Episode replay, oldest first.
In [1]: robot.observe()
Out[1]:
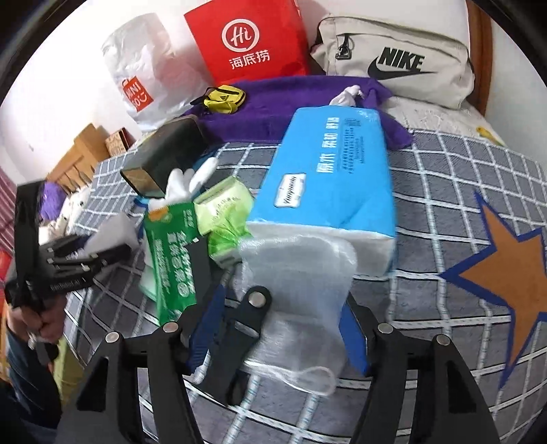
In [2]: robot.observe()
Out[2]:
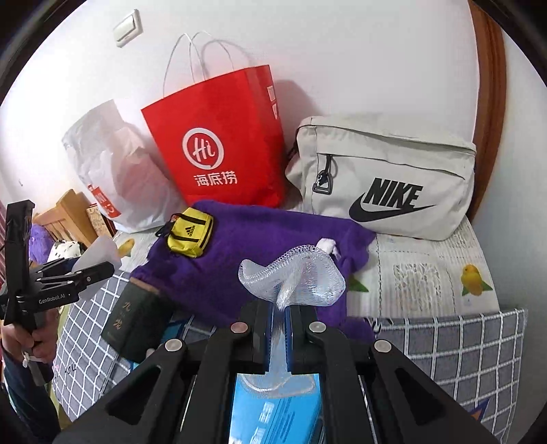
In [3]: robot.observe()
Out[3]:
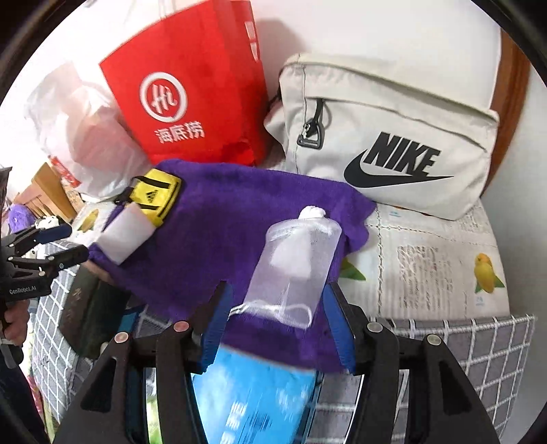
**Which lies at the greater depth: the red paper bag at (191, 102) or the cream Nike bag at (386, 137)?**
the red paper bag

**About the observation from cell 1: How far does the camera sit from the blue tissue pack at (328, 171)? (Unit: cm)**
12.6 cm

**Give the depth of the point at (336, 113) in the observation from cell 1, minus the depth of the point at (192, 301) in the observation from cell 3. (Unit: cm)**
-4.6 cm

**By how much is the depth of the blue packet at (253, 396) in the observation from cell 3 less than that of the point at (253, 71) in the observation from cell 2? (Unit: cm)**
13.6 cm

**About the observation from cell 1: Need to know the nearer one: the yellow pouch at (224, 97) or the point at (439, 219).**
the point at (439, 219)

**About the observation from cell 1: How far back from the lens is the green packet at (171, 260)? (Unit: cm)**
16.2 cm

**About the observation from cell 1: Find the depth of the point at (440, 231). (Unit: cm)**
14.1 cm

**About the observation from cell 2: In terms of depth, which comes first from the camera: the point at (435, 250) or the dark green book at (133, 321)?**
the dark green book at (133, 321)

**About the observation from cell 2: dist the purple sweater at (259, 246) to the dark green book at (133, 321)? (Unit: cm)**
23.9 cm

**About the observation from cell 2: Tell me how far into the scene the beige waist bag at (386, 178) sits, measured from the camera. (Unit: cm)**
27.6 cm

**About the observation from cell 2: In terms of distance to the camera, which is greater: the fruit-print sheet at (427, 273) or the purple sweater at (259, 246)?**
the purple sweater

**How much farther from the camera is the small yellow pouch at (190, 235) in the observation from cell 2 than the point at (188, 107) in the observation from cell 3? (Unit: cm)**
14.4 cm

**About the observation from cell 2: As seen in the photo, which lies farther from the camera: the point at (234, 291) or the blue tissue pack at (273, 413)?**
the point at (234, 291)

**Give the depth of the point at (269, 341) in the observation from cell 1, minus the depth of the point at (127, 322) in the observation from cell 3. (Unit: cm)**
-7.3 cm

